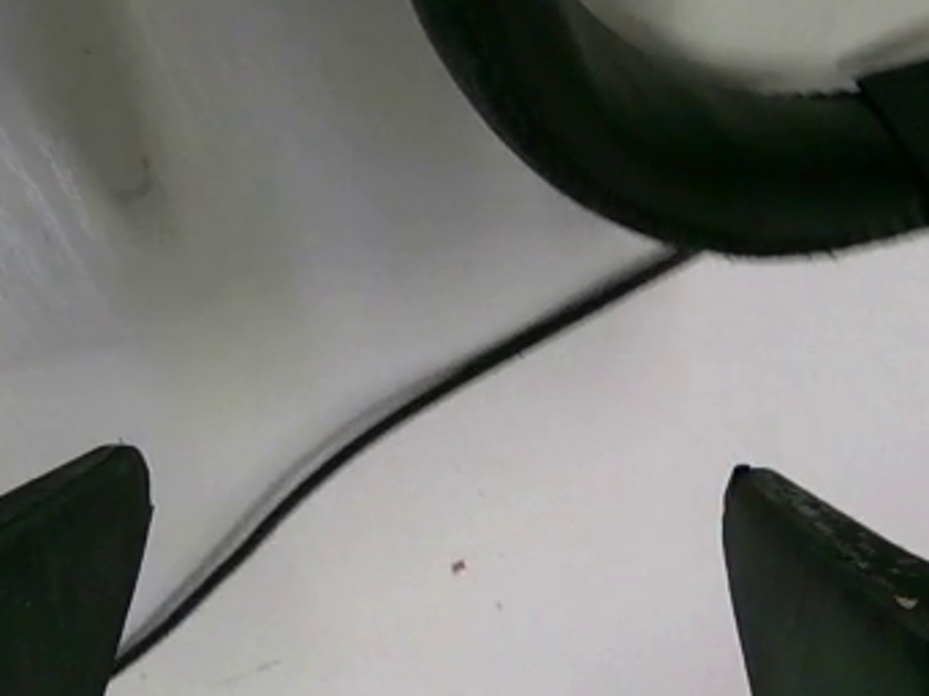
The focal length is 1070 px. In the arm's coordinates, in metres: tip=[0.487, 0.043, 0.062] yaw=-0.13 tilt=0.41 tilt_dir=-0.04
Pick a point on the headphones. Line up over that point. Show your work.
Headphones: at (881, 169)
Going straight down, the gripper lands at: (335, 279)
Offset right in the picture ≈ 0.081 m
Offset up in the picture ≈ 0.018 m
Picture right, in the arm's axes = (cos(yaw), sin(yaw)) = (cos(-0.13), sin(-0.13)) = (0.992, -0.130)
Picture up, in the arm's axes = (-sin(yaw), cos(yaw)) = (0.130, 0.992)
Move = offset right × picture right + offset up × picture up = 0.081 × (0.992, -0.130) + 0.018 × (0.130, 0.992) = (0.083, 0.007) m
New position = tip + move = (0.487, 0.043) + (0.083, 0.007) = (0.570, 0.050) m
Length of the move = √(0.083² + 0.007²) = 0.083 m
Lined up to begin with (within 0.02 m)? 0.083 ≥ 0.02, so no
